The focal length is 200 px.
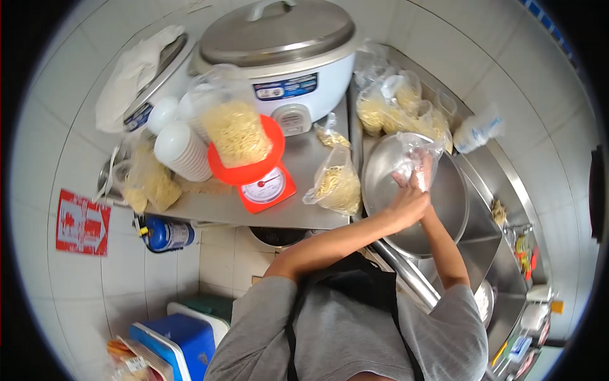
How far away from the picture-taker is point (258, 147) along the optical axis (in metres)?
0.343

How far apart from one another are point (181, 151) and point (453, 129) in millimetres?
830

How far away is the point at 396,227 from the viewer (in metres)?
0.304

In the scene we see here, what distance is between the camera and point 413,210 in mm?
308

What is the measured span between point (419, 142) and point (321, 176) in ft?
0.811

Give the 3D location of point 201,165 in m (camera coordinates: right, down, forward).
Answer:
(-0.274, -0.077, 0.447)

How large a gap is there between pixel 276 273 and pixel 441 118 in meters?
0.671

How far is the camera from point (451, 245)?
322mm

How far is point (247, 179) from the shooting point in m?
0.360

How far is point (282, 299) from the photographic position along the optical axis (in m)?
0.233

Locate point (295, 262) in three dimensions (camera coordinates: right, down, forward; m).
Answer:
(-0.019, 0.104, 0.286)

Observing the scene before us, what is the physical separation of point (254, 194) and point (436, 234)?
0.433 metres

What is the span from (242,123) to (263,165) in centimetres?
10.0

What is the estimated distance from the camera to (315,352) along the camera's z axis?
0.159 metres

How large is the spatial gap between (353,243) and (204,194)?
44.0 cm

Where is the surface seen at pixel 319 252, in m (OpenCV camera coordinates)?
(0.017, 0.089, 0.294)

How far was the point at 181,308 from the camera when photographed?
0.771m

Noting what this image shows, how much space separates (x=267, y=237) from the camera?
1033mm
